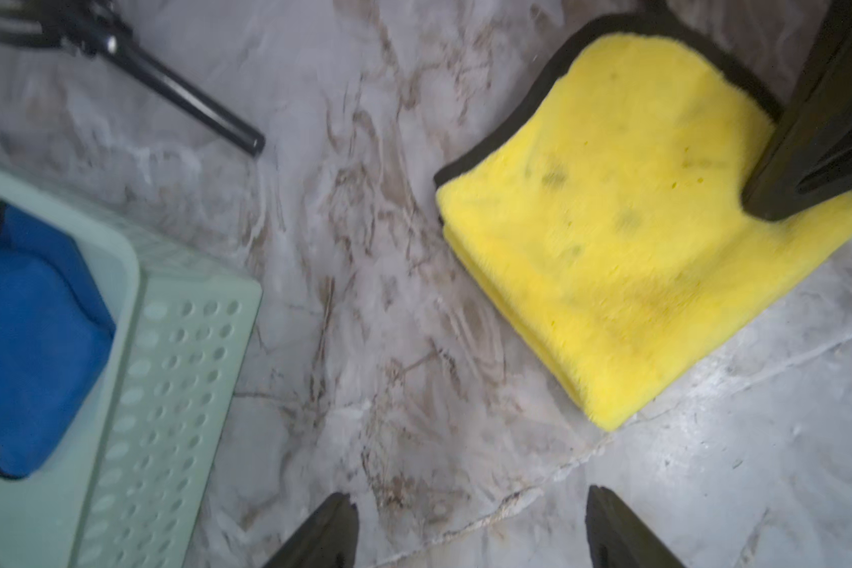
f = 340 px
Which side should the mint perforated basket at 92,524 be moved toward, right or left in this photo, to come in line with the gripper? -> right
Which way along the left-right axis of the frame is the yellow dishcloth from the hand? -> right
